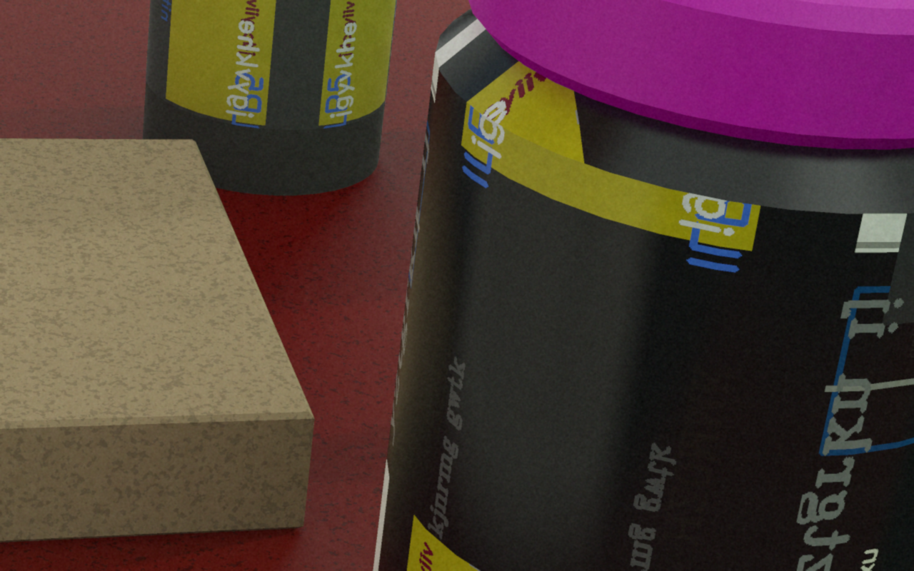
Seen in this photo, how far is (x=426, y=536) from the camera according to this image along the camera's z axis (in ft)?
0.827

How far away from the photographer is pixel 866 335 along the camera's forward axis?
224 millimetres

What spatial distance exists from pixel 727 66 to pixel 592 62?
14mm

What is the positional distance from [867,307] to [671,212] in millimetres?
23

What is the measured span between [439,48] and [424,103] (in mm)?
271

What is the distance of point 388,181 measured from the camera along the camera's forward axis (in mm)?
471

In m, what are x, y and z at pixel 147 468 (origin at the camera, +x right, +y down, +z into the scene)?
(-0.047, 0.028, 0.327)

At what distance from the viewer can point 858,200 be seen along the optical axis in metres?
0.217

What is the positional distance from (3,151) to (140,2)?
159mm

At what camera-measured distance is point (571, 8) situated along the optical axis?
22.0 cm

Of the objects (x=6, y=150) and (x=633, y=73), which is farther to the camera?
(x=6, y=150)

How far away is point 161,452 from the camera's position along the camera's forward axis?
32.6 cm

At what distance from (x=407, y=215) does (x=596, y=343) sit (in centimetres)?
23.1

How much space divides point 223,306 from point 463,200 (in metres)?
0.131

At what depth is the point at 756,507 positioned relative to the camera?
0.231m

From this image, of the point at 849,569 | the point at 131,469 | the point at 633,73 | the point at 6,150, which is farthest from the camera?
the point at 6,150

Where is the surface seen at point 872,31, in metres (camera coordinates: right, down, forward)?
(0.041, -0.025, 0.211)

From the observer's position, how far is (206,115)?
45.1 centimetres

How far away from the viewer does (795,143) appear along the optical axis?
218mm

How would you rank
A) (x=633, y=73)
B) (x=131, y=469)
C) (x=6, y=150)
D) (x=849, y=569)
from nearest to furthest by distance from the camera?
(x=633, y=73), (x=849, y=569), (x=131, y=469), (x=6, y=150)

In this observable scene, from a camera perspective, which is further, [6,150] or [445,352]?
[6,150]

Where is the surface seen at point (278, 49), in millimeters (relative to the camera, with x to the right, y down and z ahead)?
(-37, -48, 443)
